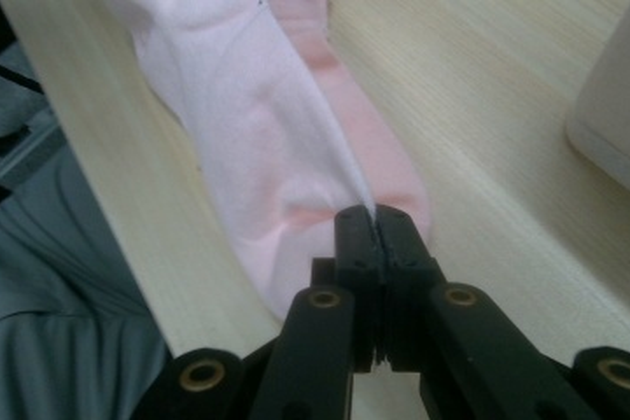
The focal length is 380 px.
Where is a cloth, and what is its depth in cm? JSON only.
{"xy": [301, 156], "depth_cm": 13.0}
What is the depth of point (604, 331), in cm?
12.1
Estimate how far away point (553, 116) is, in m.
0.14
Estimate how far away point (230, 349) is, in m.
0.16
